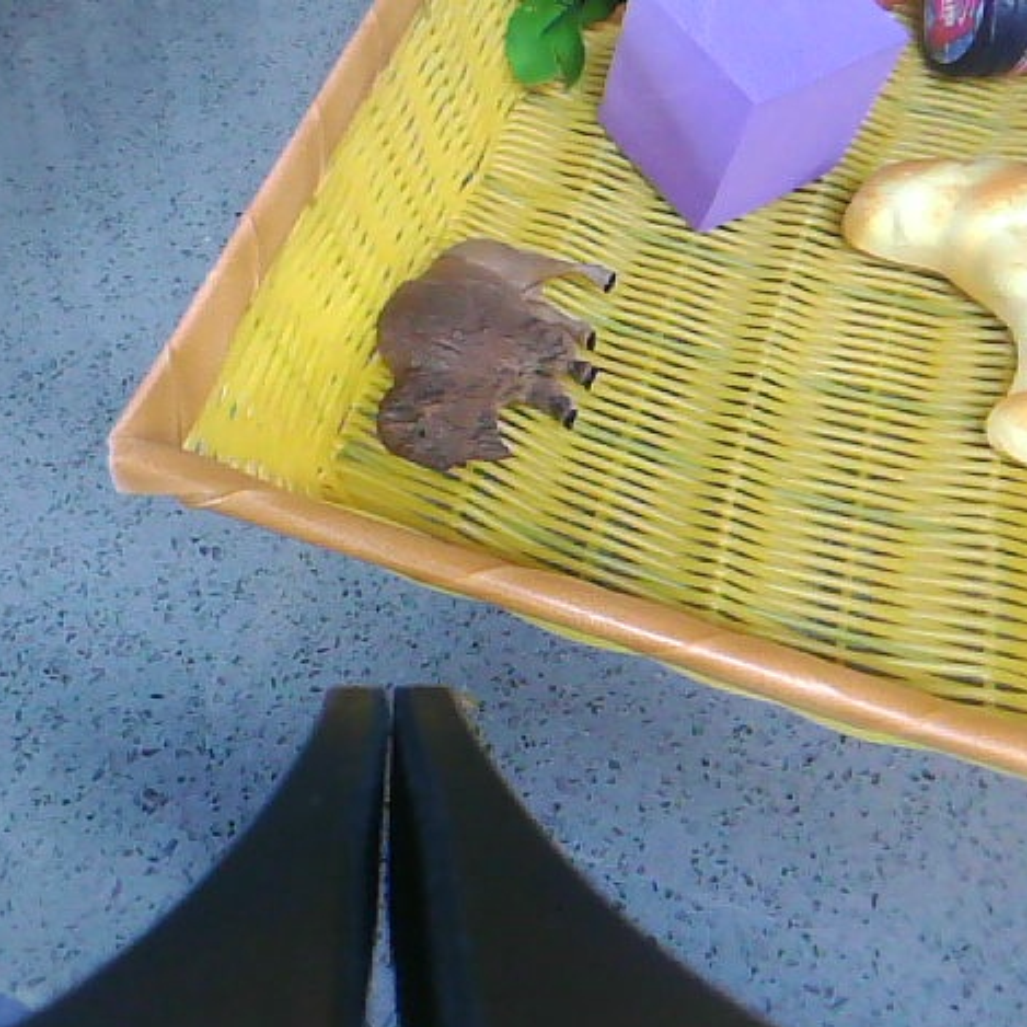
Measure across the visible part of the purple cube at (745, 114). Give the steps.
Actual size ≈ 8.4 cm
Edge pixels: (601, 114), (866, 114)
Size in pixels = 866 - 601 = 265 px
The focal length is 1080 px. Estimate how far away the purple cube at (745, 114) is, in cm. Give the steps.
Distance = focal length * actual size / size in pixels = 1080 * 8.4 / 265 = 34.2 cm
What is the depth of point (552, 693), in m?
0.28
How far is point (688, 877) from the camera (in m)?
0.26
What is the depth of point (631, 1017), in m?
0.06
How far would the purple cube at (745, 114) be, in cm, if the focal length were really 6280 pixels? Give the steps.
Distance = focal length * actual size / size in pixels = 6280 * 8.4 / 265 = 199.1 cm
